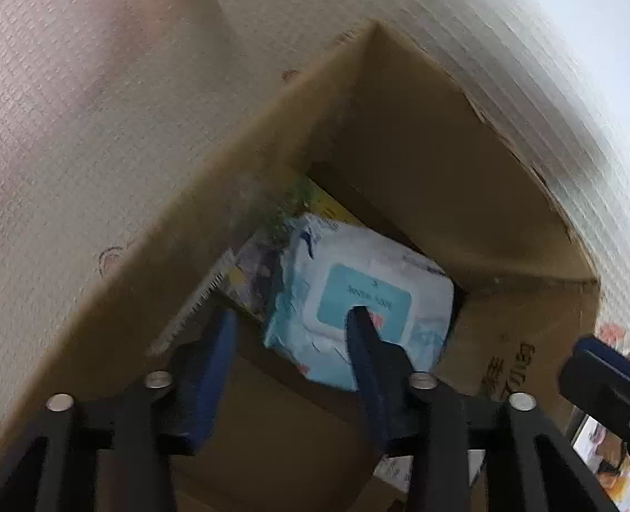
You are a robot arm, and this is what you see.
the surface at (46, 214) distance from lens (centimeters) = 22.2
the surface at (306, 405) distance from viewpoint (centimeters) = 26.7
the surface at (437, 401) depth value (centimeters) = 8.1
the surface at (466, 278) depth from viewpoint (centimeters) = 25.2
